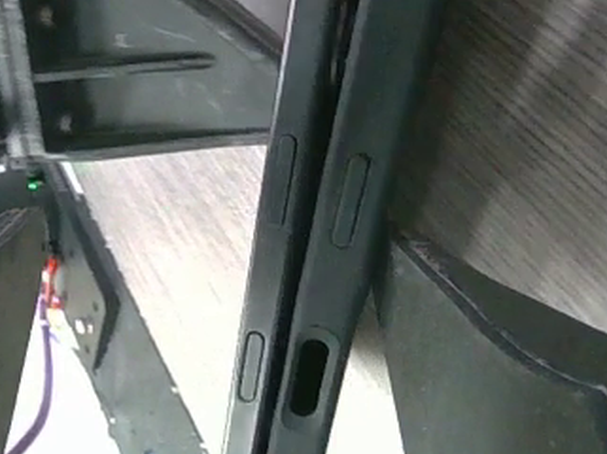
**Tell me the distance between the camera and the surface at (570,93).
A. 148 mm
B. 69 mm**
A.

**What's the depth of the surface at (449,320) in this frame?
A. 58 mm
B. 32 mm
C. 105 mm**
C.

**distance from camera to the surface at (360,163)?
A. 61 mm
B. 28 mm
C. 133 mm**
C.

**Now find how far the surface at (449,320) is from the surface at (195,120).
A. 73 mm
B. 48 mm
C. 111 mm**
C.

**Estimate depth: the surface at (118,129).
A. 332 mm
B. 200 mm**
B.

